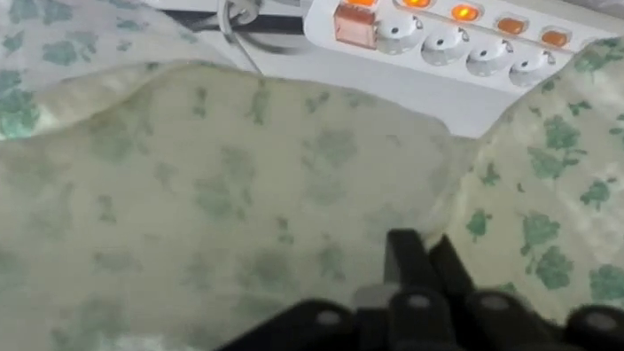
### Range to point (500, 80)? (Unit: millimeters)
Approximately 578 millimeters.

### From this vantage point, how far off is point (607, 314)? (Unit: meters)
Roughly 0.121 meters.

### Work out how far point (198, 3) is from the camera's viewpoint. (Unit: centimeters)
The depth is 52.5 centimeters.

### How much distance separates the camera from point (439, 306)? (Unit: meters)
Close to 0.125 meters.

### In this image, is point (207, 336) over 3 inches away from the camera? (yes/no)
yes

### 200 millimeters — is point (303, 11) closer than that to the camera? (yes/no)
no

